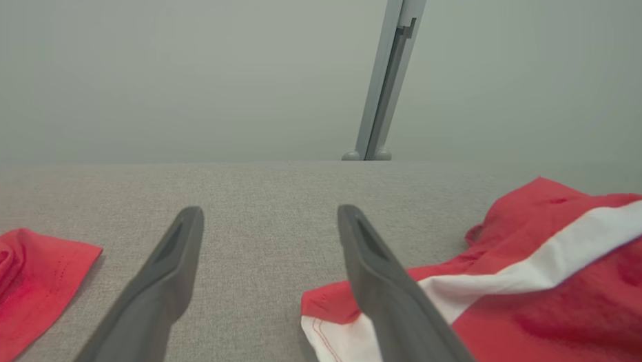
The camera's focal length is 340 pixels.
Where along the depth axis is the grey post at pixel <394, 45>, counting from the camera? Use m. 0.666 m.
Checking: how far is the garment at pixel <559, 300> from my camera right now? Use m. 0.202 m.
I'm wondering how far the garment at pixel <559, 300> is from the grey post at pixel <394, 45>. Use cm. 56.5 cm.
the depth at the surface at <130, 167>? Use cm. 33.5 cm.
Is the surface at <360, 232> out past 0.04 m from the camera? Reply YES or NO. YES.
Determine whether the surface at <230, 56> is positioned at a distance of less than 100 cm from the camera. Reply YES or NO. YES.
